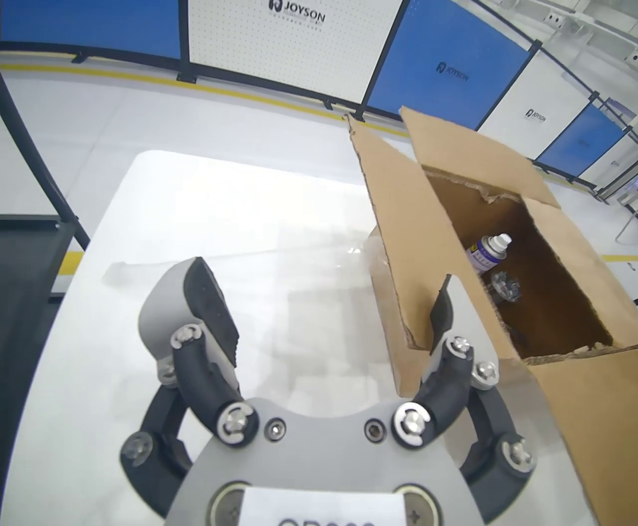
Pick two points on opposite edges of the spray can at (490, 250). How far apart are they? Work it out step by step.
Physical size: about 4.4 cm
Edges: (482, 238), (499, 263)
Size in the image = sqrt((499 - 482)^2 + (263 - 238)^2) = 30 px
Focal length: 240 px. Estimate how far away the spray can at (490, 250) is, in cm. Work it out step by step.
Distance = focal length * physical size / size in the image = 240 * 4.4 / 30 = 35.2 cm
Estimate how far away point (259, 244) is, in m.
0.347
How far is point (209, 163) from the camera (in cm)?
40.6
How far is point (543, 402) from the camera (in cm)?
34.6
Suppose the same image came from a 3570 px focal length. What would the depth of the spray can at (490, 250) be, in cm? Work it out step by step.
Distance = focal length * physical size / size in the image = 3570 * 4.4 / 30 = 523.6 cm
